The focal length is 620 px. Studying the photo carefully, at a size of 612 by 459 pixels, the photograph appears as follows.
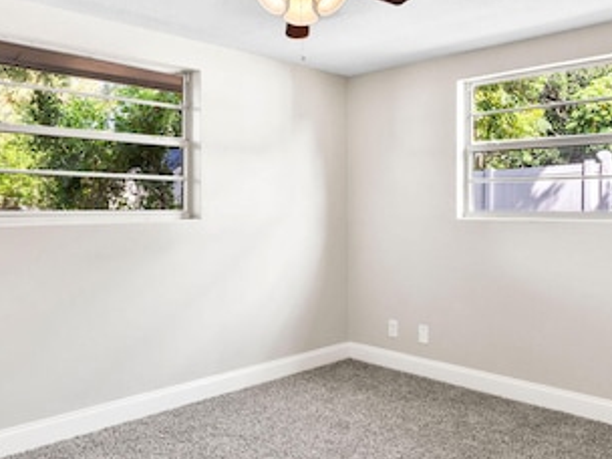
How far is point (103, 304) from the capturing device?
11.3 ft

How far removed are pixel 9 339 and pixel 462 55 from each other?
3.18 m

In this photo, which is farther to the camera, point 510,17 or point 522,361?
point 522,361

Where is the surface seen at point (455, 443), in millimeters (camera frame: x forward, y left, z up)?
(3166, -770, -1093)

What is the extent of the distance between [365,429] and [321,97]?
7.99ft

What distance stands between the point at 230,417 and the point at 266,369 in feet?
2.37

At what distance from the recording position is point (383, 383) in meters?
4.21

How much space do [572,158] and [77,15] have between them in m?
2.94

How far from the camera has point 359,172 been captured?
4.75 metres

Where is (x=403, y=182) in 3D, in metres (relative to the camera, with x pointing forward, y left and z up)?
(4.46, -0.71, 0.35)

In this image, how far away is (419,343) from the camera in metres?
4.42

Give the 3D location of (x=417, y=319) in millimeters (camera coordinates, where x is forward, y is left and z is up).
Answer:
(4424, -806, -638)

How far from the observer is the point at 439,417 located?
11.6 ft

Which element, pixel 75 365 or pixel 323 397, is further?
pixel 323 397

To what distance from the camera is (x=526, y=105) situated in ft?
12.6

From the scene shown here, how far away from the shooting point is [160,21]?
3.39 metres

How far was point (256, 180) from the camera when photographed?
4.20 metres

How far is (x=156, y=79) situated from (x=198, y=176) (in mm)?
640

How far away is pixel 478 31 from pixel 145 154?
2.10 m

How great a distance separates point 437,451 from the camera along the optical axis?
3.07m
